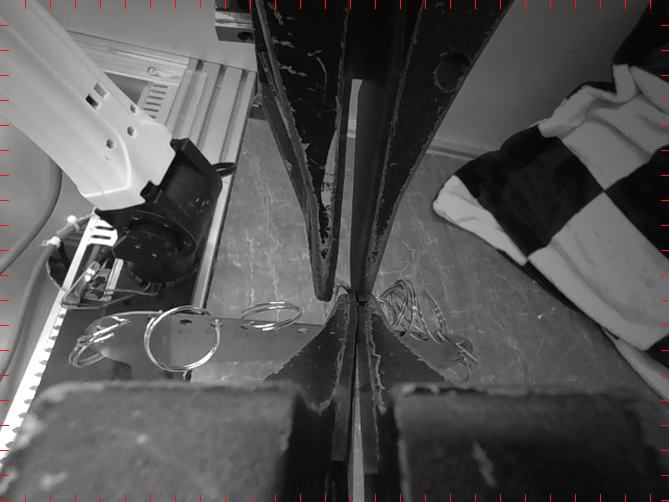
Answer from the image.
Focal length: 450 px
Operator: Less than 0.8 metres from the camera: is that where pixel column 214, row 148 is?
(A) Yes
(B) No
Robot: A
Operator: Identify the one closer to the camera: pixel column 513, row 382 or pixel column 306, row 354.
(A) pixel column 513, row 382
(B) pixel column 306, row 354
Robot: B
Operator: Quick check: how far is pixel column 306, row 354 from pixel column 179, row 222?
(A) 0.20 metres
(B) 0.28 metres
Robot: B
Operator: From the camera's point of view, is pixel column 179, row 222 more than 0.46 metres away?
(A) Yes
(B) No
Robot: B
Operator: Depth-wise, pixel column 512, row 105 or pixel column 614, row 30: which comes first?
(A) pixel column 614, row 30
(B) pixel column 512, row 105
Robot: A
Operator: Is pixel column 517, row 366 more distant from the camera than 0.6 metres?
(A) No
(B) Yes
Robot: A
